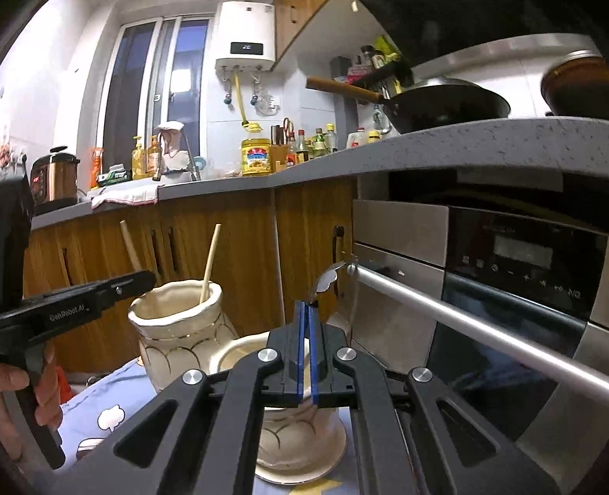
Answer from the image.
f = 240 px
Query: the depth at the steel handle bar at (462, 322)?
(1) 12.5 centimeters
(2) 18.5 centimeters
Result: (2)
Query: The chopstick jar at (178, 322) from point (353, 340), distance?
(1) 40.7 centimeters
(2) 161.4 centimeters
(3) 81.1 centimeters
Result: (1)
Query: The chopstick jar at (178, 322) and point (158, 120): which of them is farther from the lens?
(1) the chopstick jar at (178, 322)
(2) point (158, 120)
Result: (2)
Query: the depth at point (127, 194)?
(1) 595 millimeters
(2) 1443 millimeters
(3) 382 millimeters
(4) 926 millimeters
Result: (1)
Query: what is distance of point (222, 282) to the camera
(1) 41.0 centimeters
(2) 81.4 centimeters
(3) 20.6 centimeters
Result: (2)
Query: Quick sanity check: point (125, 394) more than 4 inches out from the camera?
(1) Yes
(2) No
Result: (1)
